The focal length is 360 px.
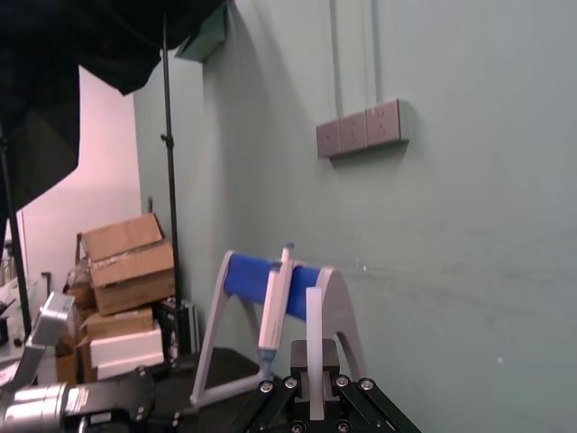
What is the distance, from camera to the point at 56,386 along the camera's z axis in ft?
1.377

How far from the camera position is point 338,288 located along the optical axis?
0.448 meters

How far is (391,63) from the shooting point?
0.788m

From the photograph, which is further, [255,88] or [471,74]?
[255,88]

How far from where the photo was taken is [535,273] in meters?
0.590

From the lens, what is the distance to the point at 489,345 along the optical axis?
25.83 inches

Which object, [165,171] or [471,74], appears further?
[165,171]

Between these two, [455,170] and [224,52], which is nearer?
[455,170]

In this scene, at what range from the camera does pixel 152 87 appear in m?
2.194

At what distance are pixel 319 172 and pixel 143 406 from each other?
730 millimetres

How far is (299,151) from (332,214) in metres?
0.230

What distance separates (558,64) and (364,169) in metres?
0.418

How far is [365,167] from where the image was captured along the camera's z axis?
870 millimetres

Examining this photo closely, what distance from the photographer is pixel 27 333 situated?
1.023 metres

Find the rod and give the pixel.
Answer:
[313,339]

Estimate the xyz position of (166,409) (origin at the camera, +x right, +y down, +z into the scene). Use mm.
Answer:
(-224, 335, 627)

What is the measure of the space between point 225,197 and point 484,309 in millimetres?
1067

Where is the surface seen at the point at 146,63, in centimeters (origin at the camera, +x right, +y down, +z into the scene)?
(-49.8, -54.3, 120.6)
